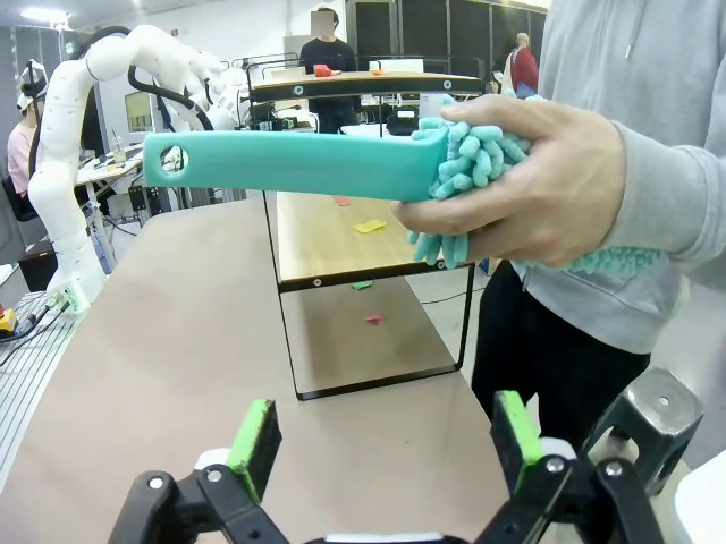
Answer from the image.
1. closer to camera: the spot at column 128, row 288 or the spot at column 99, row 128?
the spot at column 128, row 288
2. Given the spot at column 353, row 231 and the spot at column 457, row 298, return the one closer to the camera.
the spot at column 353, row 231
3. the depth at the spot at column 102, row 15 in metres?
3.45 metres
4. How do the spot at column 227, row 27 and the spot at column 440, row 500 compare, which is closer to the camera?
the spot at column 440, row 500
